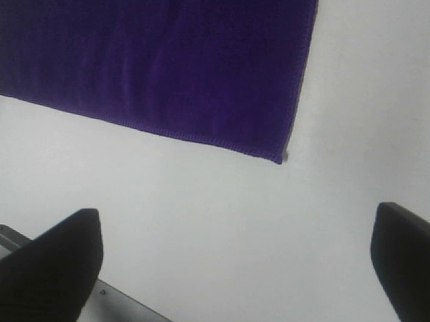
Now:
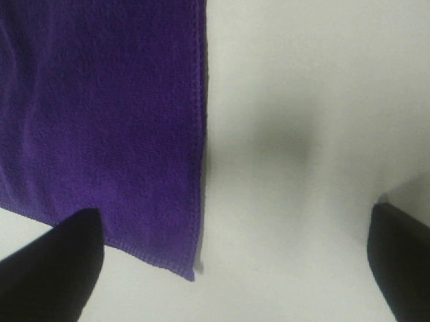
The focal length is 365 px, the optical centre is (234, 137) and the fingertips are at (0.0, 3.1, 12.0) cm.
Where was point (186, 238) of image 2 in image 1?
[279, 132]
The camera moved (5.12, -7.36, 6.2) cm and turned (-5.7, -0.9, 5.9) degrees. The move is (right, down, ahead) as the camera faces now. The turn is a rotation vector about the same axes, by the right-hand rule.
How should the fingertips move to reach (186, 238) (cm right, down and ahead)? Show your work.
Match in image 1: (279, 132)
Lens distortion: small
With the camera's turn undone = (279, 132) rotated by (5.7, 0.9, -5.9) degrees = (283, 91)
Shift in y = 91 - 238 = -147 px
Pixels from centre = 91 - 137 = -46 px
Depth = (focal length * move down - pixels from centre * move ahead) / shift = (365 * (-7.36) - (-46) * 6.2) / (-147) = (-2686.4 - (-285.2)) / (-147) = -2401.2 / (-147) = 16.3 cm
Right of the camera = (x - centre x) * depth / focal length = (186 - 234) * 16.3 / 365 = -2.1 cm
Down from the camera = (y - centre y) * depth / focal length = (238 - 137) * 16.3 / 365 = 4.5 cm
Offset = (right, down, depth) - fingertips = (-2.1, 4.5, 16.3) - (0.0, 3.1, 12.0) = (-2.1, 1.4, 4.3) cm
Would closing now pinch that exact spot? no
